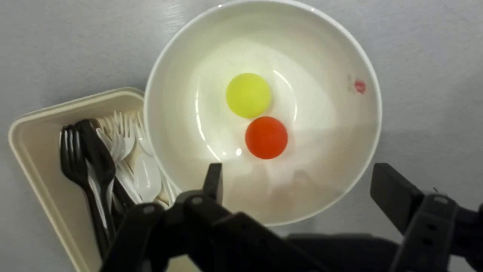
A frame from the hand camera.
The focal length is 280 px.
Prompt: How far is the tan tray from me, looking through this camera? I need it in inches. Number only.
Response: 11.3

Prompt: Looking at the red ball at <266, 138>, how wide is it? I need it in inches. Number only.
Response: 1.7

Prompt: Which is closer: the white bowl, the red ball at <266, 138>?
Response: white bowl

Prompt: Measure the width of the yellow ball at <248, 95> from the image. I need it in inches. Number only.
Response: 1.7

